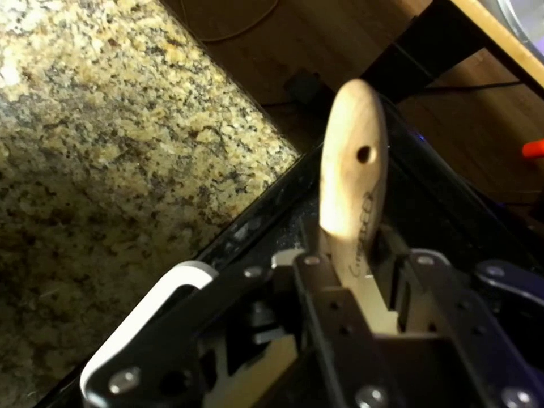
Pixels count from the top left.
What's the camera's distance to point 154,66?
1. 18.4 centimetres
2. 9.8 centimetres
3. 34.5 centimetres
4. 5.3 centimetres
3. 34.5 centimetres
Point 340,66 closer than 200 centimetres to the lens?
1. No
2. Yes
2. Yes
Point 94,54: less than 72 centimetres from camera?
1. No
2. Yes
2. Yes
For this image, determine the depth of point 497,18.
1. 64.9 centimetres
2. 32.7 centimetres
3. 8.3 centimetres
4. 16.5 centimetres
2. 32.7 centimetres
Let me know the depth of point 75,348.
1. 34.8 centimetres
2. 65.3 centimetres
1. 34.8 centimetres
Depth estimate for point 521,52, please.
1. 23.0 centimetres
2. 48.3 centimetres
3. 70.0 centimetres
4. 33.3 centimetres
4. 33.3 centimetres
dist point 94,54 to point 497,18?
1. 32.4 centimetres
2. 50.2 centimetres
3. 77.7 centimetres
1. 32.4 centimetres
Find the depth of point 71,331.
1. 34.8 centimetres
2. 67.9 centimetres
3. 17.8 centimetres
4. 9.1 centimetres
1. 34.8 centimetres
